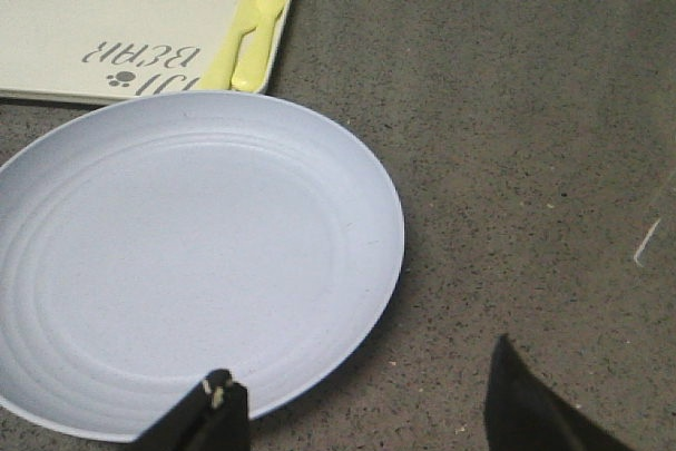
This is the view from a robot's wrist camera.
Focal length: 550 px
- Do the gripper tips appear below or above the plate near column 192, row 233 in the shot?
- Below
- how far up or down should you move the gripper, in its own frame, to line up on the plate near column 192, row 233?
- 2.9 centimeters down
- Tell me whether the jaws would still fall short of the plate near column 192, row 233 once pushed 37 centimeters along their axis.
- No
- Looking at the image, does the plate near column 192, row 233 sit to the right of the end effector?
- No
